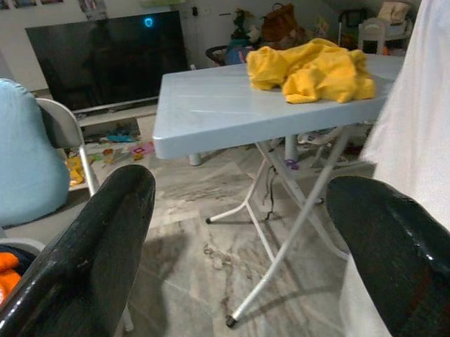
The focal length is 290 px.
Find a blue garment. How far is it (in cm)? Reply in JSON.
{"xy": [33, 170], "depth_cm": 86.5}
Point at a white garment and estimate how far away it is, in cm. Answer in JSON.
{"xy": [408, 143], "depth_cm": 37.3}
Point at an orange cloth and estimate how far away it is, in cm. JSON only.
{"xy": [10, 277], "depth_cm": 41.1}
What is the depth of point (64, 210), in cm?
90.7
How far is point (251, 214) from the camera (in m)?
1.187
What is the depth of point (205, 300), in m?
1.007
